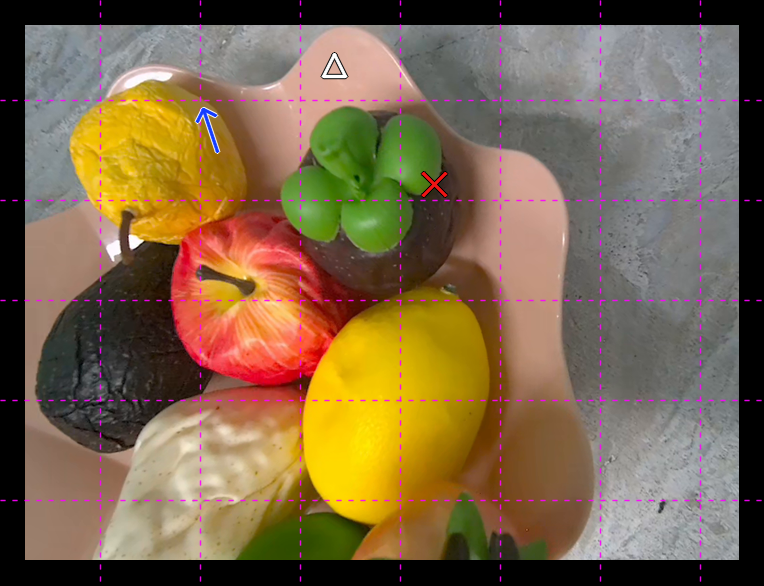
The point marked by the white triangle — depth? 19.2 cm
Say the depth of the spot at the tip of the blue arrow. 19.3 cm
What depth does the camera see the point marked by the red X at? 14.5 cm
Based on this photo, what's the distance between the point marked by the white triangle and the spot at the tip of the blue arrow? 5.2 cm
